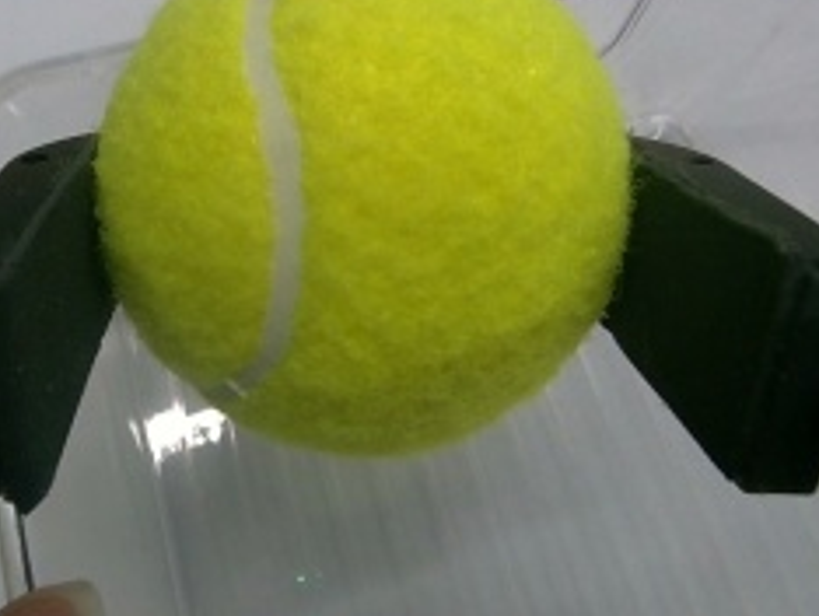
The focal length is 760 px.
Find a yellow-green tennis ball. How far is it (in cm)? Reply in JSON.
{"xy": [362, 155], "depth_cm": 7.9}
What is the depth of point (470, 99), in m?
0.080
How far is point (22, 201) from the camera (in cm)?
8.8
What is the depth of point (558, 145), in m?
0.085
